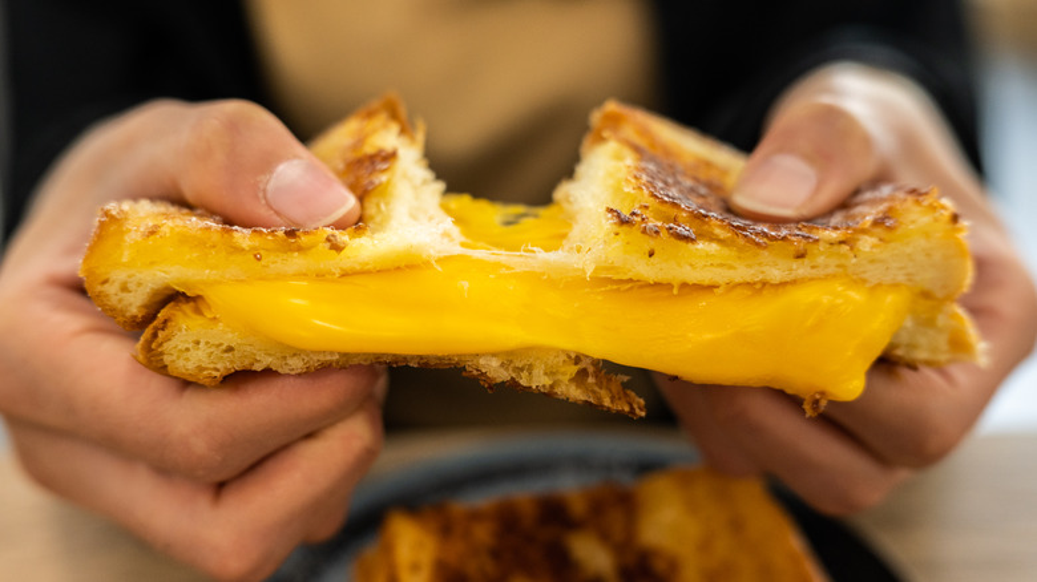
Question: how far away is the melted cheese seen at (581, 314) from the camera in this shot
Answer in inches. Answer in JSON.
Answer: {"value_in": 6.1}

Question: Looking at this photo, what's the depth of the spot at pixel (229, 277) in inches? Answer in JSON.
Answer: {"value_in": 5.9}

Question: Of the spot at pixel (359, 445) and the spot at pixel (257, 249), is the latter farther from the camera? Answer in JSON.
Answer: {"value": false}

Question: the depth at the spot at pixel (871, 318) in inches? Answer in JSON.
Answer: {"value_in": 6.2}

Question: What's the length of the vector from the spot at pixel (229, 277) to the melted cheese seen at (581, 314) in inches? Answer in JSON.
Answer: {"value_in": 2.2}

